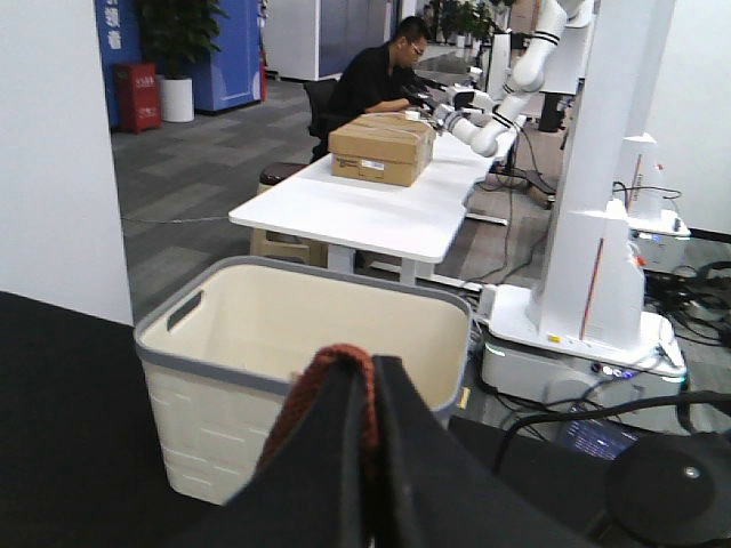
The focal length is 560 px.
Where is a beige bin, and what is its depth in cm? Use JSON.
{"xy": [287, 344], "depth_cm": 80.6}
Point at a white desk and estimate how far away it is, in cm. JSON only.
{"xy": [366, 210], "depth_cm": 161.4}
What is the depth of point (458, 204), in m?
1.71
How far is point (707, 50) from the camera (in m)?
3.07
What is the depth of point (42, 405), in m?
0.80
